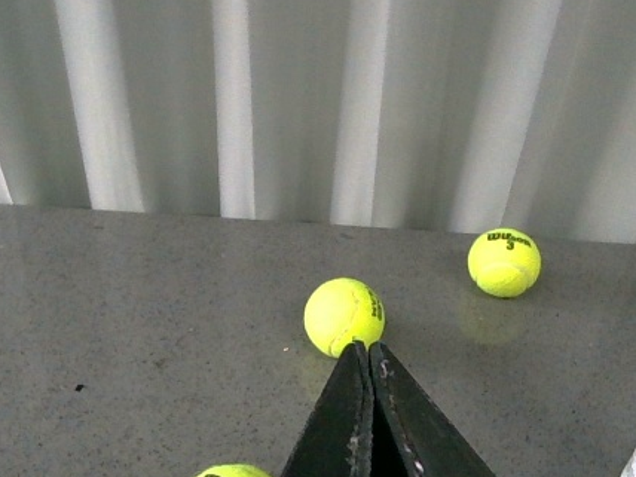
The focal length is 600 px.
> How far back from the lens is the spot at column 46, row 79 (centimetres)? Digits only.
63.3
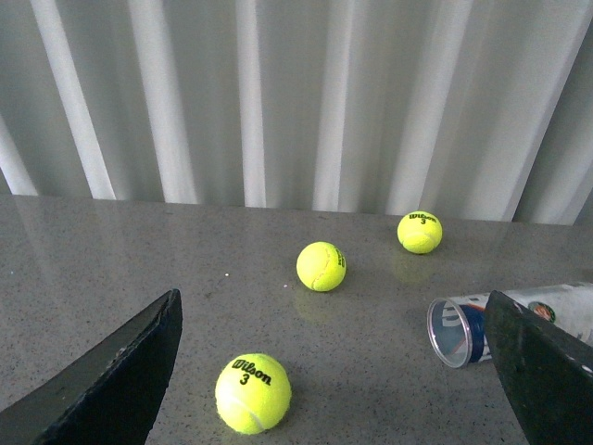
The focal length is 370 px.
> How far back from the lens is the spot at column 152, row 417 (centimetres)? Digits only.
8.5
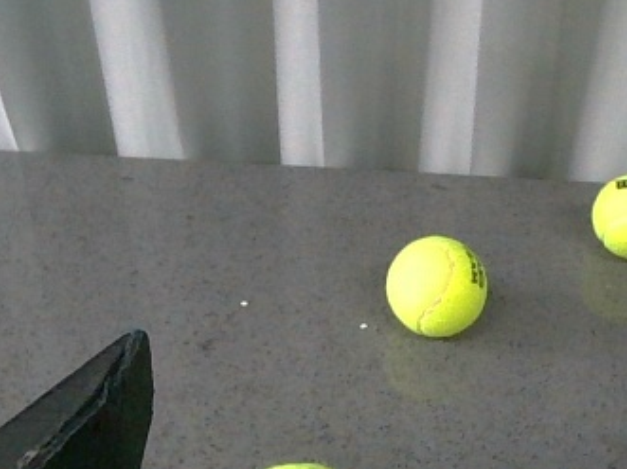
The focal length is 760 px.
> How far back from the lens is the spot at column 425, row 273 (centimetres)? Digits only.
47.6
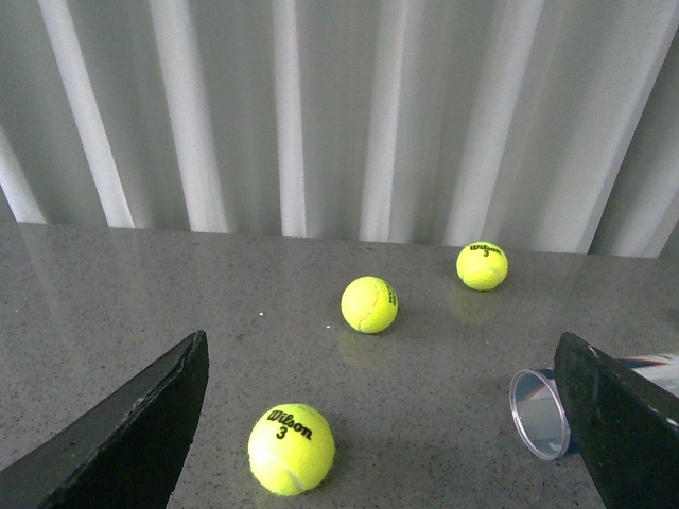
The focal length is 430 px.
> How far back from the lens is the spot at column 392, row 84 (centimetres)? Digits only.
56.8
